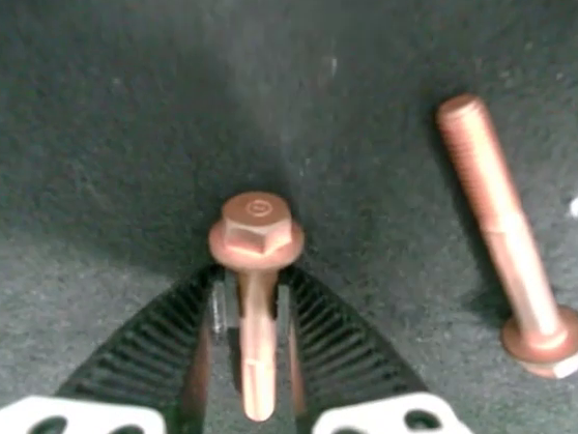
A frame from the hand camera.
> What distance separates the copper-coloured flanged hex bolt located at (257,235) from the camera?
Approximately 103 millimeters.
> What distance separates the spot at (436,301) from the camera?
Approximately 130 millimeters.
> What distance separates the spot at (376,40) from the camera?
Approximately 97 millimeters.
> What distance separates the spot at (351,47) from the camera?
Approximately 97 millimeters.
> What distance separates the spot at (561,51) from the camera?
Approximately 96 millimeters.
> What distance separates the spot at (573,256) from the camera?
Approximately 121 millimeters.
